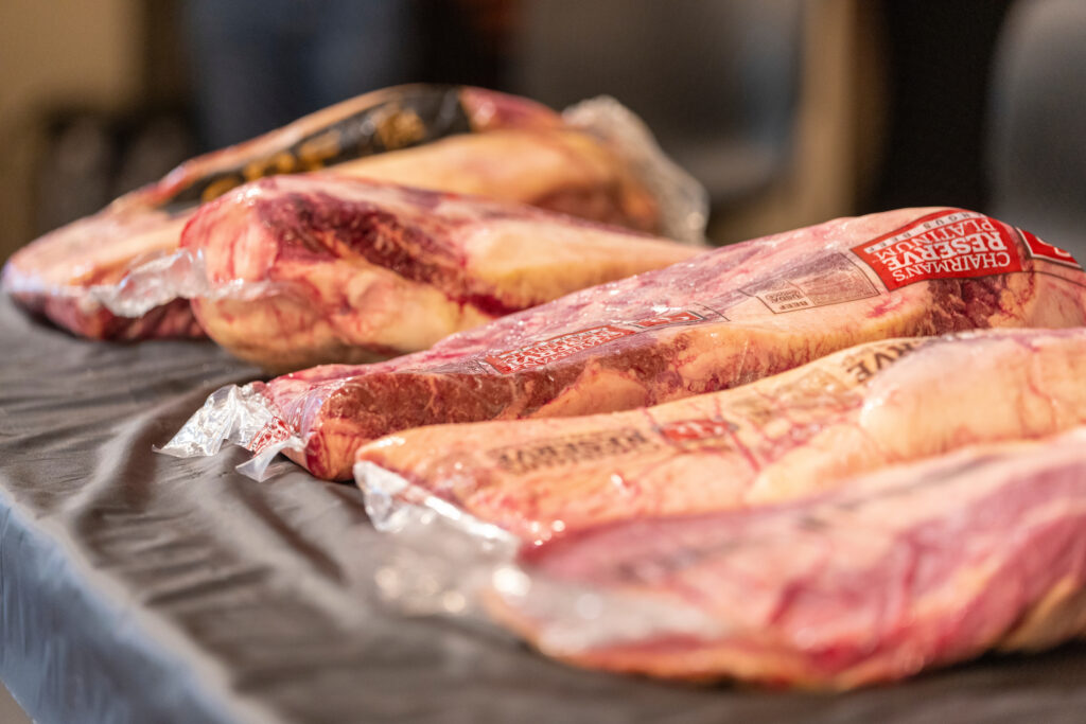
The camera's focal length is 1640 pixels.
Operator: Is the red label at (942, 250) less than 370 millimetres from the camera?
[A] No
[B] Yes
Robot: A
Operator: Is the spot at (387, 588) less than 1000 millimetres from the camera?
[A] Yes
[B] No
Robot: A
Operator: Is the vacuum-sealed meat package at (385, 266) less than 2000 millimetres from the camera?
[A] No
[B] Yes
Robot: B
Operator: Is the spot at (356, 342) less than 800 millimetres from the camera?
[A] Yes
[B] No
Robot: B
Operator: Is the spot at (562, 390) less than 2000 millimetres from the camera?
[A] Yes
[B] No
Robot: A
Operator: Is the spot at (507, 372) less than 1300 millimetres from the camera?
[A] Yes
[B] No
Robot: A
